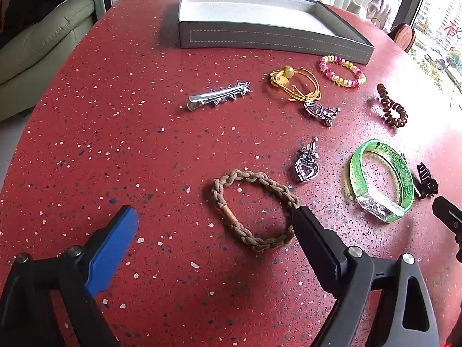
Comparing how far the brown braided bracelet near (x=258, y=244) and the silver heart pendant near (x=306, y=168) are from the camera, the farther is the silver heart pendant.
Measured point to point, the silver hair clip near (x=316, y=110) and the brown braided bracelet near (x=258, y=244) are 5 inches apart.
